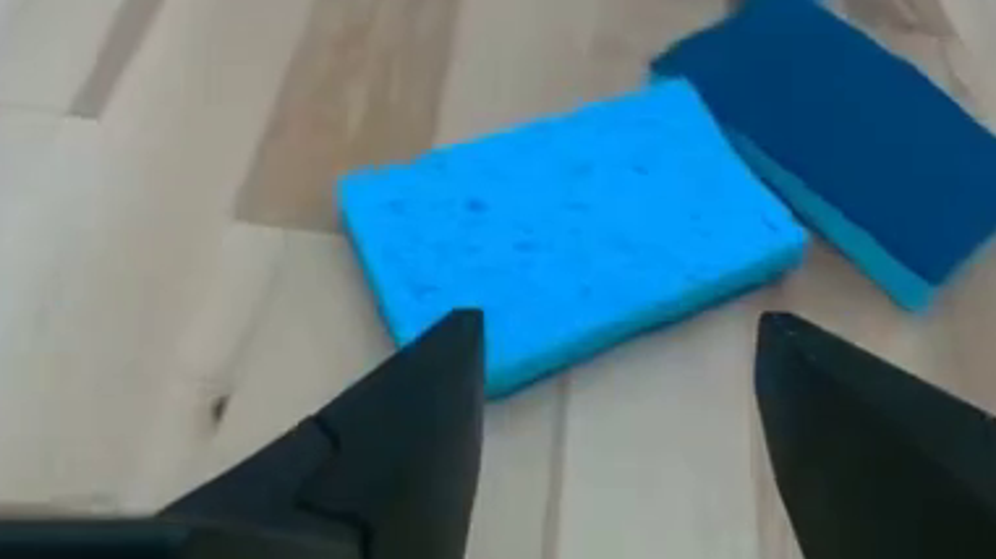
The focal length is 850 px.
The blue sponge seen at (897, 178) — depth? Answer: 24.3 cm
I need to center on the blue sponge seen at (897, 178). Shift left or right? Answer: right
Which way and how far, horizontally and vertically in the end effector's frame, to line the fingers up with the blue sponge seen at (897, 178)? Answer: 9.2 cm to the right; 2.4 cm down
